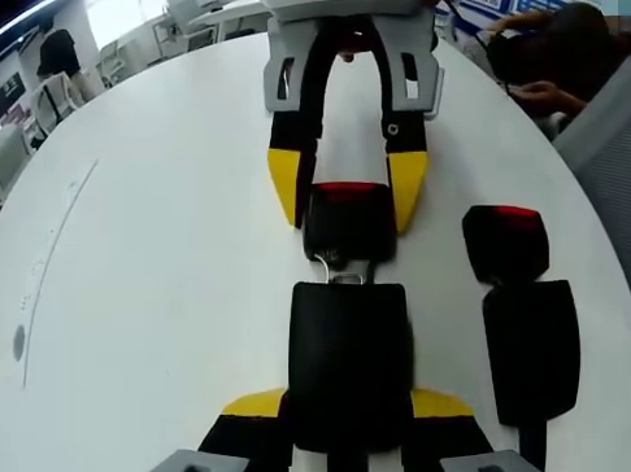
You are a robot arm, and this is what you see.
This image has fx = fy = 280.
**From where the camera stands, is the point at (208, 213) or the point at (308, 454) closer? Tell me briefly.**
The point at (308, 454), I think.

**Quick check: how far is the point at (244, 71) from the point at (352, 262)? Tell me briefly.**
Roughly 34.8 centimeters.

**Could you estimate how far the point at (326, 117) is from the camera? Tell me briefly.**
Estimated at 24.1 centimeters.

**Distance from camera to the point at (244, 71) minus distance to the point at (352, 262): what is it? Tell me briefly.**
by 19.6 centimeters

